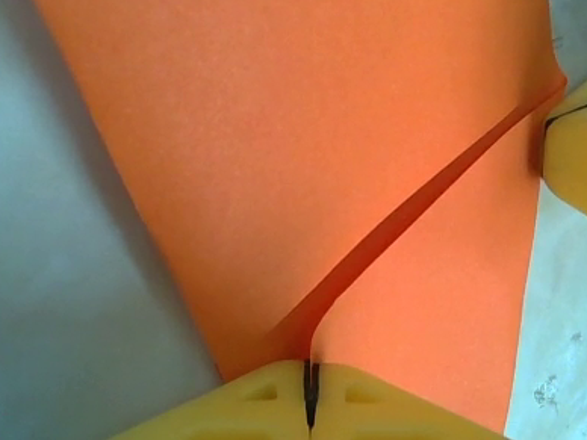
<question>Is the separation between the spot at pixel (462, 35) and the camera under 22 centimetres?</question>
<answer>yes</answer>
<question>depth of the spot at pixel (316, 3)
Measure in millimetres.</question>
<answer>Roughly 86 millimetres from the viewpoint.</answer>
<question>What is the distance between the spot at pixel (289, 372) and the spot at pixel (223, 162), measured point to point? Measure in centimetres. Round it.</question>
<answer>It comes to 3 centimetres.</answer>
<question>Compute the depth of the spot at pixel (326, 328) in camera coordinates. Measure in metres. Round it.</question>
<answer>It's 0.10 metres away.</answer>
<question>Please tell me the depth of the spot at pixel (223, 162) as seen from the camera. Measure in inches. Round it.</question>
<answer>The camera is 3 inches from the spot at pixel (223, 162).</answer>
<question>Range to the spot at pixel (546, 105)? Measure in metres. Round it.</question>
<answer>The spot at pixel (546, 105) sits about 0.12 metres away.</answer>
